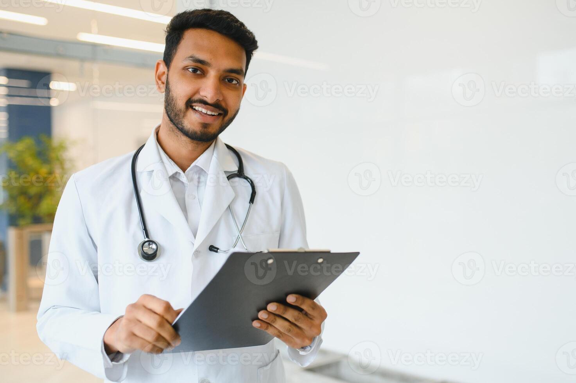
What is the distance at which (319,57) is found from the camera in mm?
2623

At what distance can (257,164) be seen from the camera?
1446 mm

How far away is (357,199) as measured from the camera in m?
2.42

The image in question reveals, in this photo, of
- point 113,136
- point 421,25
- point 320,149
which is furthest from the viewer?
point 113,136

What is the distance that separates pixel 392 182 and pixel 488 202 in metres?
0.45

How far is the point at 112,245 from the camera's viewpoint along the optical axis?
1229mm

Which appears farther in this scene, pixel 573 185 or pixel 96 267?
pixel 573 185

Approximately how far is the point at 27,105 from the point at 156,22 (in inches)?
44.4

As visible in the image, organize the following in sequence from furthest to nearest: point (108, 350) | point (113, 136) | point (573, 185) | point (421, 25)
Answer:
point (113, 136) → point (421, 25) → point (573, 185) → point (108, 350)

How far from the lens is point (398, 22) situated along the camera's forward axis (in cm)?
224

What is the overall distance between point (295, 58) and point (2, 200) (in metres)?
2.30

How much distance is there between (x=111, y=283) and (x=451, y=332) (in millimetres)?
1454

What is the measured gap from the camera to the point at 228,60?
4.22 feet

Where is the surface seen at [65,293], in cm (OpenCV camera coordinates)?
(-54, 25, 119)

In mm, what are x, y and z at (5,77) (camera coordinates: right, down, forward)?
(-1879, -756, 3277)

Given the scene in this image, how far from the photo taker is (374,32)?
7.70ft

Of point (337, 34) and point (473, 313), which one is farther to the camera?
point (337, 34)

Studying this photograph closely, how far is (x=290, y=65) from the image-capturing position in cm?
279

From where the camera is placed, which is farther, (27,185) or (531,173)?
(27,185)

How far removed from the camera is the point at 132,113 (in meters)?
3.48

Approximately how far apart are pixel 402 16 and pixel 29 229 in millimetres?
3030

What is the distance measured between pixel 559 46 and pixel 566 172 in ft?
1.50

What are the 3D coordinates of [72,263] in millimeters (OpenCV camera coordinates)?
(-523, 174, 1196)
